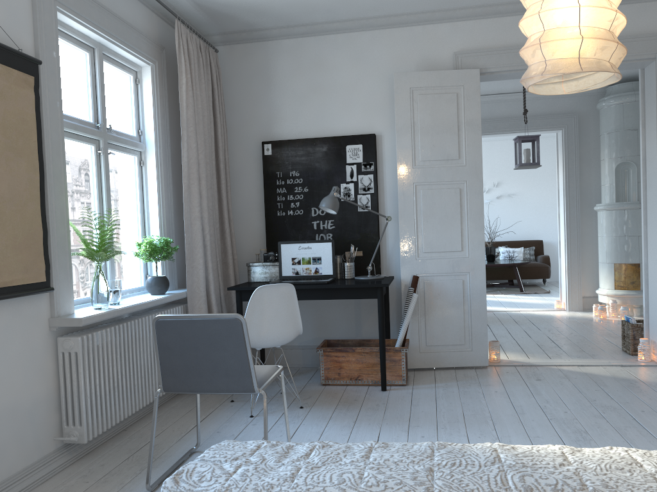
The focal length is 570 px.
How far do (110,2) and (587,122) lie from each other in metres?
5.90

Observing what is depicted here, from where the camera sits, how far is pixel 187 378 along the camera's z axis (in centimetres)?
251

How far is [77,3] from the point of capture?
123 inches

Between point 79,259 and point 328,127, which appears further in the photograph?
point 328,127

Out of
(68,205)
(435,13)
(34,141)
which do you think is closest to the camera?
(34,141)

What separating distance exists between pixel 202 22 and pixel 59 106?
1908 mm

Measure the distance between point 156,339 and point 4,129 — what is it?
3.80ft

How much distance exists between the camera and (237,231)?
4.87 metres

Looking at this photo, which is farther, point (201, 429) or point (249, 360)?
point (201, 429)

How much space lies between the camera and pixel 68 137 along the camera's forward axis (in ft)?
10.5

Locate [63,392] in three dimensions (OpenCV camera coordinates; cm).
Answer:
(-134, 69, 288)

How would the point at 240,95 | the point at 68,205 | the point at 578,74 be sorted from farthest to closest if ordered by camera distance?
the point at 240,95, the point at 68,205, the point at 578,74

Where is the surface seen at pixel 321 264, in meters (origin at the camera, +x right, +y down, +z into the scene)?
(-0.06, 0.07, 4.37)

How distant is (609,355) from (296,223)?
285 centimetres

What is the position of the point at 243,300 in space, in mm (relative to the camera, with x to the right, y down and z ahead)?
(-618, 323, 4137)

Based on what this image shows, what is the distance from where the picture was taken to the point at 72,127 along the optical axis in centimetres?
320

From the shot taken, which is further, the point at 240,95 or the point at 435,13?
the point at 240,95

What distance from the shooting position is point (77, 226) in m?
3.31

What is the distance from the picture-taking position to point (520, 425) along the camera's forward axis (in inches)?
126

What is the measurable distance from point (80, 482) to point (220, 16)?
339cm

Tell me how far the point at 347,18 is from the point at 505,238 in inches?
302

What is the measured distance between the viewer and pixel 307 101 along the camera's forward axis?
15.5 feet

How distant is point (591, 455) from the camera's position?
49.1 inches
